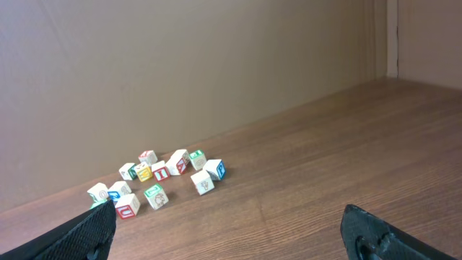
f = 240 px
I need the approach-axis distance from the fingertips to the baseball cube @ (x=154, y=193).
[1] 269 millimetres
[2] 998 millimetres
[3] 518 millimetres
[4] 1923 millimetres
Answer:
1
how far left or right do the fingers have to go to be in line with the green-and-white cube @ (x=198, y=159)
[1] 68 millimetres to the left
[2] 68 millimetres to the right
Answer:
1
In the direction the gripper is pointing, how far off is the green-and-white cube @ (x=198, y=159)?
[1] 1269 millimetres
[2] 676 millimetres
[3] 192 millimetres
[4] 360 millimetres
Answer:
4
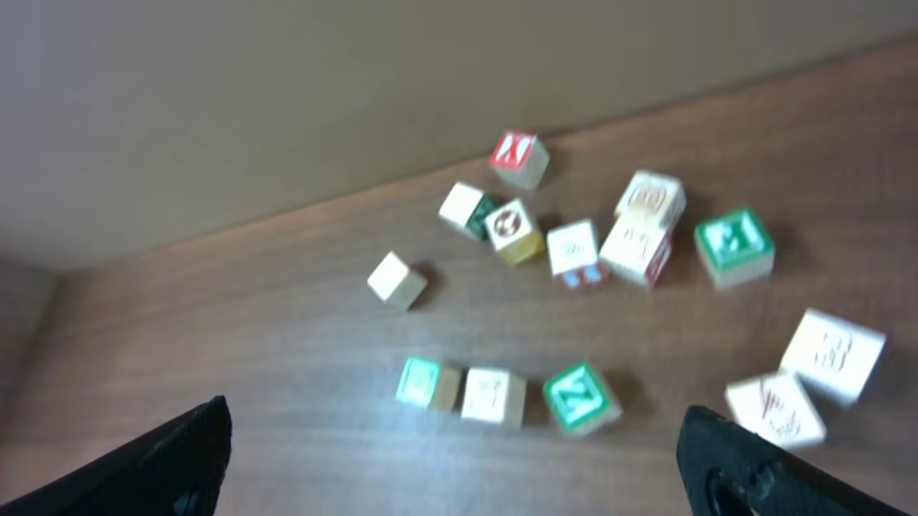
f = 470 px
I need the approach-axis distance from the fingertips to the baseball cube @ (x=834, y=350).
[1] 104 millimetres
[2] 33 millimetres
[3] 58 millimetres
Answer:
1
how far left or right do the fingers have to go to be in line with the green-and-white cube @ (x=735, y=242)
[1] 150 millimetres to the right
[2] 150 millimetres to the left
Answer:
1
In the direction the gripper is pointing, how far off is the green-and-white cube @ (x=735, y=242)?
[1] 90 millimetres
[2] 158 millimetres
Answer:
2
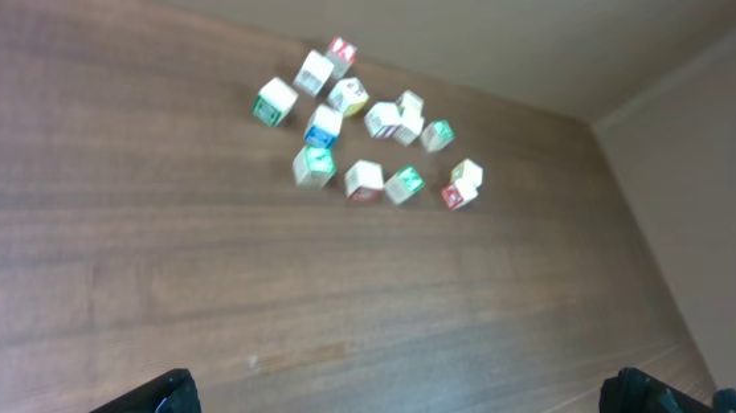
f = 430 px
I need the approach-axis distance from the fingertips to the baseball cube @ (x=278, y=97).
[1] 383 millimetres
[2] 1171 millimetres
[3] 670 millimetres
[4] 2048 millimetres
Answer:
1
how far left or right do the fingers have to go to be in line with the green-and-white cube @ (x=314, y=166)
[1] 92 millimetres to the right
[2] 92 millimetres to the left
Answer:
2
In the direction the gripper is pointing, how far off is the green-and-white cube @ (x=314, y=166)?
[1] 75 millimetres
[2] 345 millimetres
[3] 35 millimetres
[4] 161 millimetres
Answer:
2
